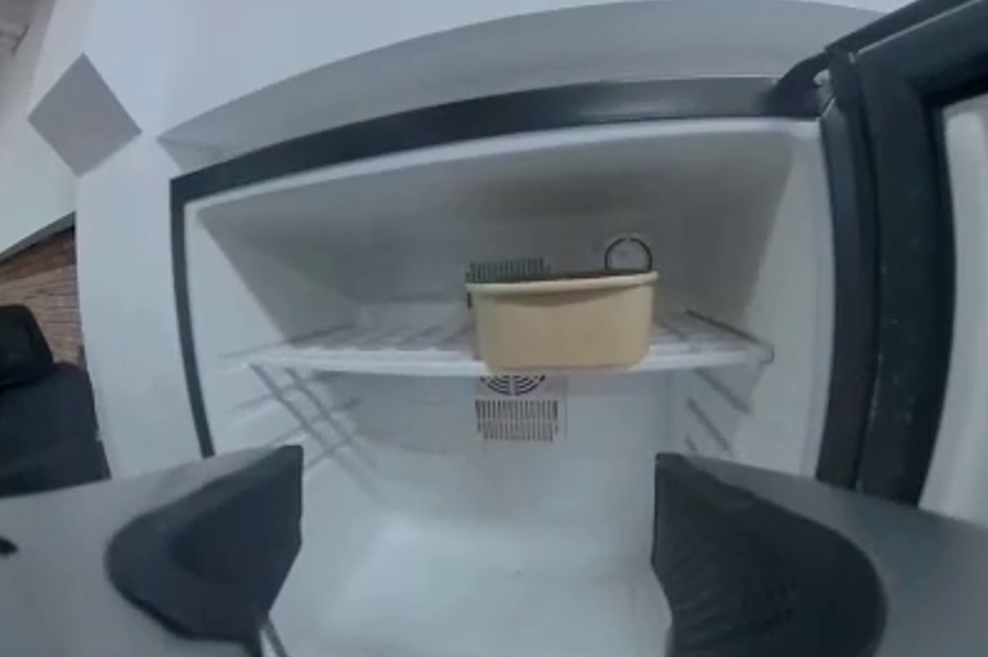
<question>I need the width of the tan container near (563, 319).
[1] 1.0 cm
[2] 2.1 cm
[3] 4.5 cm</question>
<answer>3</answer>
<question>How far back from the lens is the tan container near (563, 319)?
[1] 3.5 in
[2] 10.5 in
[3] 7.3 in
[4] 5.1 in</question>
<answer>3</answer>
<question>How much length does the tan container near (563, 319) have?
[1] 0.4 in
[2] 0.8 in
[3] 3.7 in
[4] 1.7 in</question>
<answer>3</answer>
